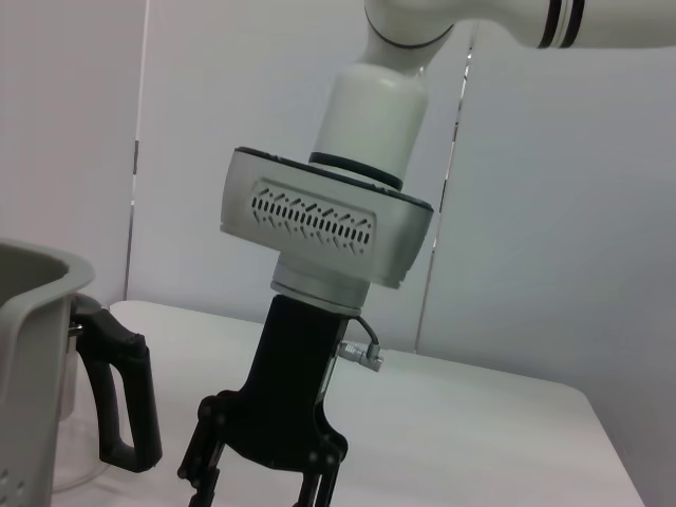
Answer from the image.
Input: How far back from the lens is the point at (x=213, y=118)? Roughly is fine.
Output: 80 cm.
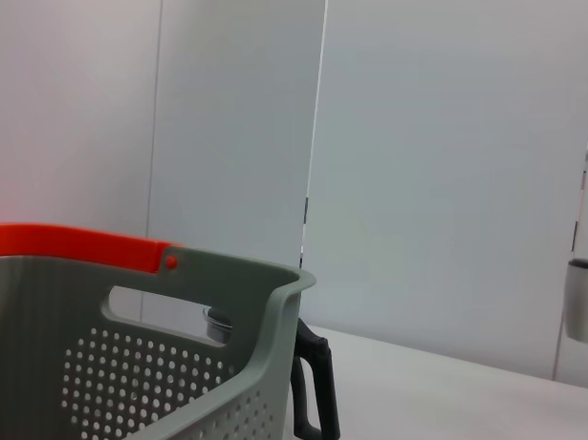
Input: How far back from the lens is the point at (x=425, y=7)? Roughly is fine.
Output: 85 cm.
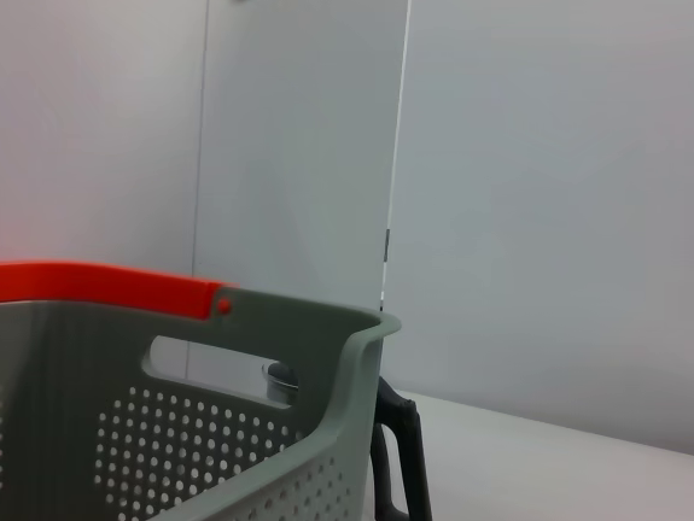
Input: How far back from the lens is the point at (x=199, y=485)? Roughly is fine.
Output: 44 cm.
